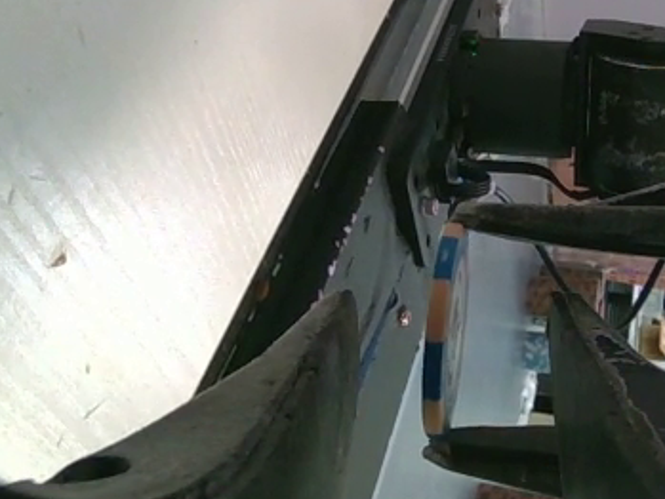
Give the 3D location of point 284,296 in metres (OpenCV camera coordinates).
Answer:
(-0.016, 0.016, 0.302)

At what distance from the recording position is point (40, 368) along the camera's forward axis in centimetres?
18.1

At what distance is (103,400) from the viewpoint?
20.0cm

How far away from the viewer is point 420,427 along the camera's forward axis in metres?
0.456

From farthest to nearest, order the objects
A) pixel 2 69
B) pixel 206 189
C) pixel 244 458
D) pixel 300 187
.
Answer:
pixel 300 187 → pixel 206 189 → pixel 2 69 → pixel 244 458

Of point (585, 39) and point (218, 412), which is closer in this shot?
point (218, 412)

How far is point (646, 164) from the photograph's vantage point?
36.7 cm

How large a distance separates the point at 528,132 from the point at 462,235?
0.886ft

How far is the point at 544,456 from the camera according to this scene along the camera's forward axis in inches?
5.49

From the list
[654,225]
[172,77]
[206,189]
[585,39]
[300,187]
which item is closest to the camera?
[654,225]

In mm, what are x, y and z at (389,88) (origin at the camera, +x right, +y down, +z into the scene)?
(26, -72, 363)

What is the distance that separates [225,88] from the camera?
9.28 inches

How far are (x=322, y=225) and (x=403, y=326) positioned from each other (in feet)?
0.305

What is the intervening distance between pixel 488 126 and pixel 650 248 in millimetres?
284

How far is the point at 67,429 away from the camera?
0.190 m

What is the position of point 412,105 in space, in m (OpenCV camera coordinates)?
(0.038, -0.067, 0.380)

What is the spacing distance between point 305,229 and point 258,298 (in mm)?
40

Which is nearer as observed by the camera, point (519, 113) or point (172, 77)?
point (172, 77)

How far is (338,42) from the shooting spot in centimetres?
30.5

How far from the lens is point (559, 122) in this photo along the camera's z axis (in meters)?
0.394

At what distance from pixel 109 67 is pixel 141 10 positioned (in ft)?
0.061

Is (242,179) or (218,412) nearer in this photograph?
(218,412)
